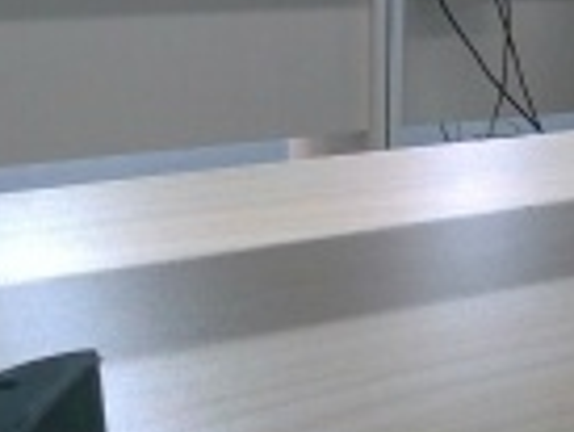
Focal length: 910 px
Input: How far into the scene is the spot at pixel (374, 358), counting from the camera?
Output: About 23.2 cm.
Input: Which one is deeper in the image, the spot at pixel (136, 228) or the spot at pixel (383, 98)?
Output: The spot at pixel (383, 98) is further.
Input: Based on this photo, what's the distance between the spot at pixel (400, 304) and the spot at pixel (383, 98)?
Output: That's roughly 131.7 cm.
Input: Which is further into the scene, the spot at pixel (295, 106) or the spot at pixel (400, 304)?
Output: That's the spot at pixel (295, 106).
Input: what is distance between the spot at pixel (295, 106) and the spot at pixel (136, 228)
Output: Around 118.5 cm.
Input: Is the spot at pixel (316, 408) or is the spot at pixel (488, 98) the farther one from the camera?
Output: The farther one is the spot at pixel (488, 98).
